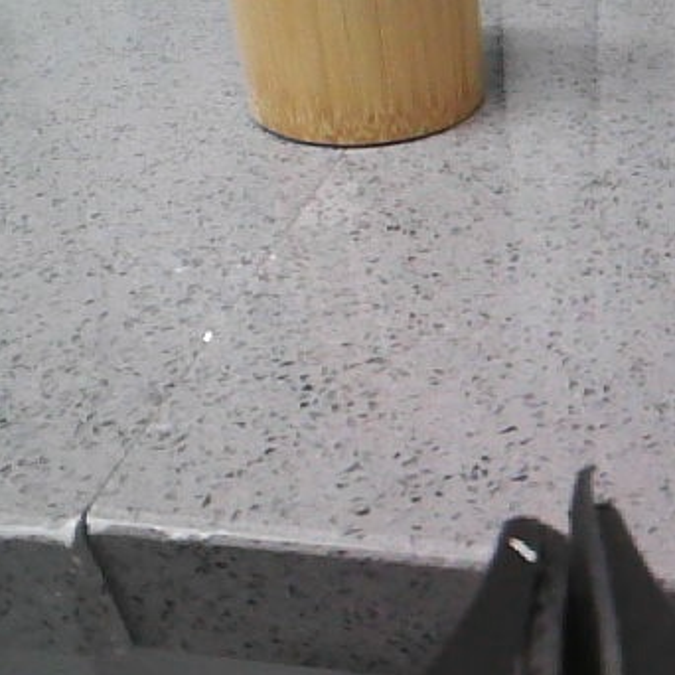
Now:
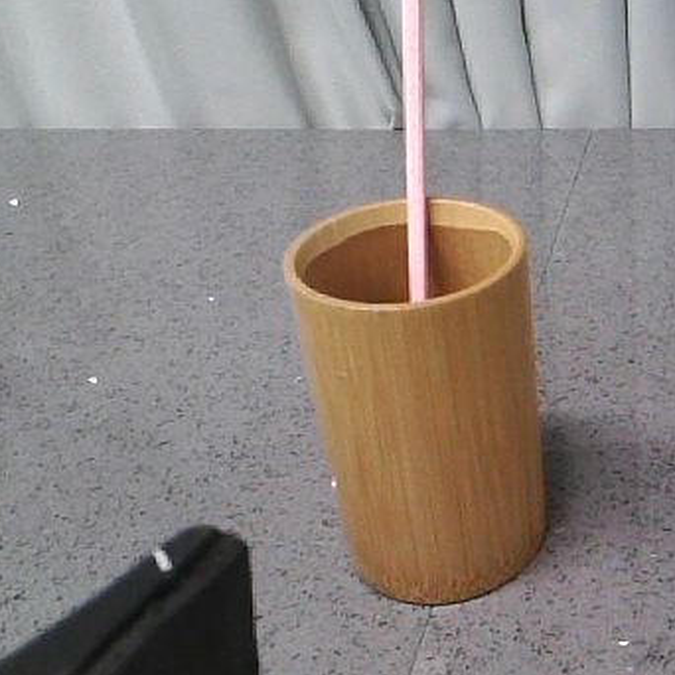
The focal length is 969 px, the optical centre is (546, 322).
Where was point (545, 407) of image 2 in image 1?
[489, 22]
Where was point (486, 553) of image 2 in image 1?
[409, 79]
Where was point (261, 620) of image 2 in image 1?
[142, 157]
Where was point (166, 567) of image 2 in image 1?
on the gripper
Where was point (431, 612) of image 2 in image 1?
[344, 153]
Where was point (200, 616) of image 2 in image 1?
on the gripper
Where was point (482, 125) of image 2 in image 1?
out of view
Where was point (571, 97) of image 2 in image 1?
out of view
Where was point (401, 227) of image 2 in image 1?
out of view
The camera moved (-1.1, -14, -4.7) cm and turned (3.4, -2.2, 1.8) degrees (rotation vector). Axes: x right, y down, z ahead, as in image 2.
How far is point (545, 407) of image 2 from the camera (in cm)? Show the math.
Same point in image 1: (489, 22)
Lens distortion: small
Corrected for the turn = (489, 22) rotated by (-3.4, 2.2, -1.8) degrees = (519, 86)
Parallax in y = 86 − 407 = -321 px
Pixels from centre = 86 − 322 = -236 px
Depth = (focal length × move down − pixels from centre × move ahead) ÷ parallax = (969 × (-14) − (-236) × (-4.7)) ÷ (-321) = (-13566 − 1109.2) ÷ (-321) = -14675.2 ÷ (-321) = 45.7 cm
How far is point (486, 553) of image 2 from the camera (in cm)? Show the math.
Same point in image 1: (409, 79)
Lens distortion: small
Corrected for the turn = (409, 79) rotated by (-3.4, 2.2, -1.8) degrees = (442, 144)
Parallax in y = 144 − 553 = -409 px
Pixels from centre = 144 − 322 = -178 px
Depth = (focal length × move down − pixels from centre × move ahead) ÷ parallax = (969 × (-14) − (-178) × (-4.7)) ÷ (-409) = (-13566 − 836.6) ÷ (-409) = -14402.6 ÷ (-409) = 35.2 cm
